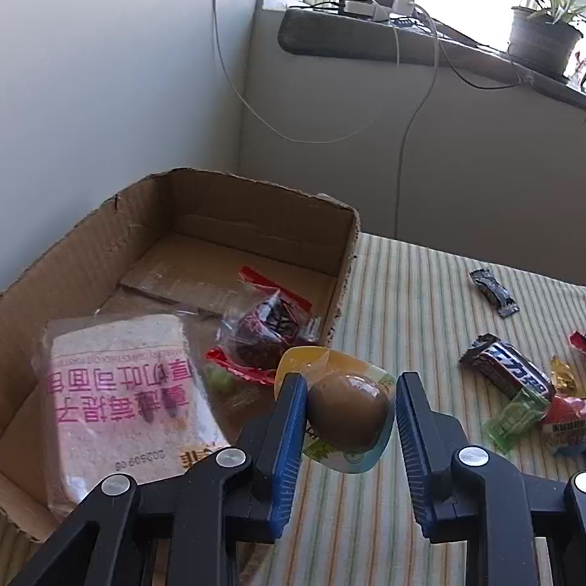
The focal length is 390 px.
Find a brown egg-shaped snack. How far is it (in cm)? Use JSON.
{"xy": [346, 407], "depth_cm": 10.8}
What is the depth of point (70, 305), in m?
0.200
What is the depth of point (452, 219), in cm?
72.1
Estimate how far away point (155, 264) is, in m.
0.270
